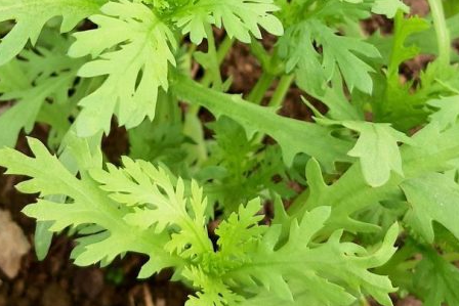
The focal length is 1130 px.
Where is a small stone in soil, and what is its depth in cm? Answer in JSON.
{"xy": [0, 241], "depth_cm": 51.4}
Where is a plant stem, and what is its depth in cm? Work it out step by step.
Location: (213, 58)
Edges: (208, 25), (217, 89)
Size in the image = √((217 − 208)² + (89 − 25)²) = 65 px
Physical size ≈ 2.7 cm
Depth = focal length × physical size / size in the image = 1130 × 2.7 / 65 = 46.9 cm
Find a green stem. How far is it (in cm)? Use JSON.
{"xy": [433, 6], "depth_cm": 45.9}
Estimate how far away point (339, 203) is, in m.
0.412
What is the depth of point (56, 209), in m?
0.387
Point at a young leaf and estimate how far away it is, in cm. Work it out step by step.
Location: (123, 64)
Edges: (107, 131), (138, 3)
Size in the image = √((138 − 107)² + (131 − 3)²) = 132 px
Physical size ≈ 4.4 cm
Depth = focal length × physical size / size in the image = 1130 × 4.4 / 132 = 37.7 cm
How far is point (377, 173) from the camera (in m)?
0.385
